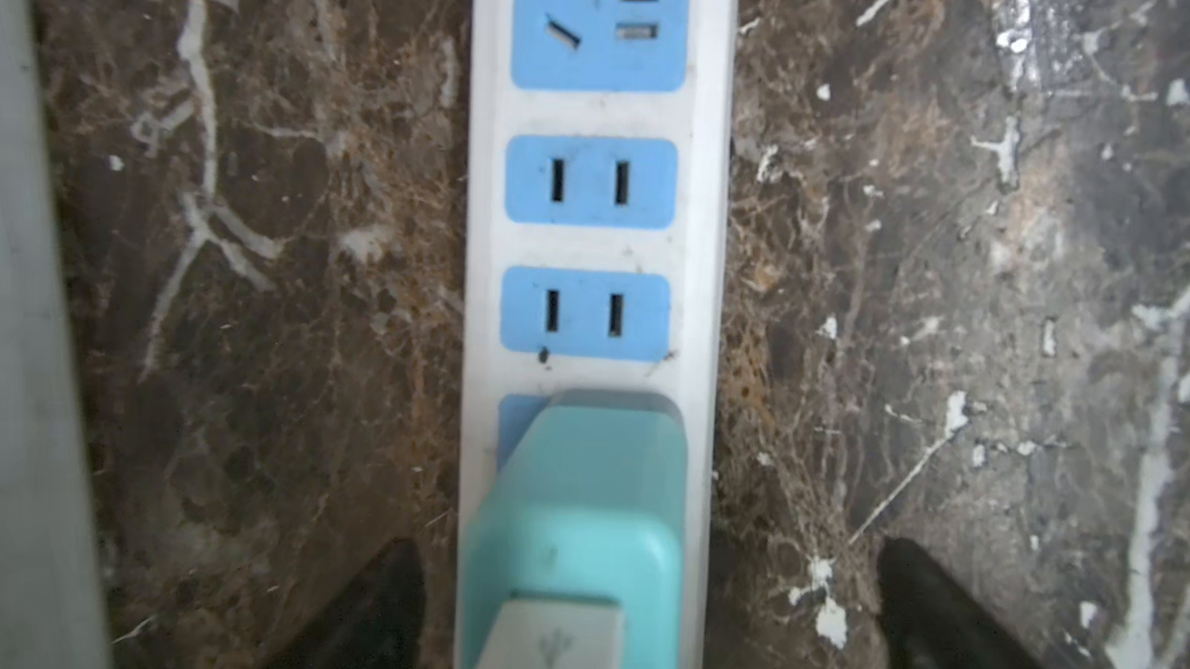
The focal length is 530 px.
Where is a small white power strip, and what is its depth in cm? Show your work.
Location: (599, 117)
Opposite edges: (465, 269), (722, 278)
Apparent size = √((722 - 465)² + (278 - 269)²) = 257 px
Physical size ≈ 5.1 cm
Depth = focal length · physical size / apparent size = 530 · 5.1 / 257 = 10.5 cm
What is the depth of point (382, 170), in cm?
13.8
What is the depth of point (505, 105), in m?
0.103
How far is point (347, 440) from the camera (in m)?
0.143
